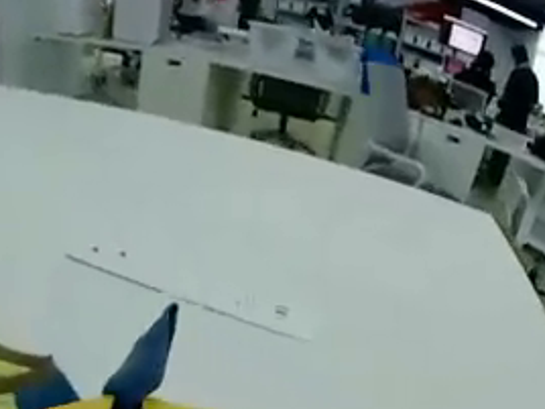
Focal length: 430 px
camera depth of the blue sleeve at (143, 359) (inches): 5
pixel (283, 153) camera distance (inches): 38
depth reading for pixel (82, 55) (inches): 117
